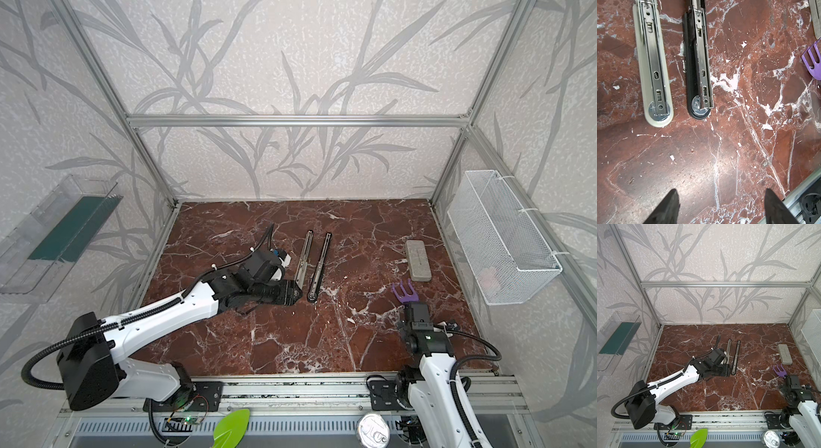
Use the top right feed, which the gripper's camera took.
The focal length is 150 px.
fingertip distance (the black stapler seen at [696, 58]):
175 millimetres
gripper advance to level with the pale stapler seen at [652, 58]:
132 millimetres
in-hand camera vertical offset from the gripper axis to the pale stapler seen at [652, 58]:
Up: 63 millimetres
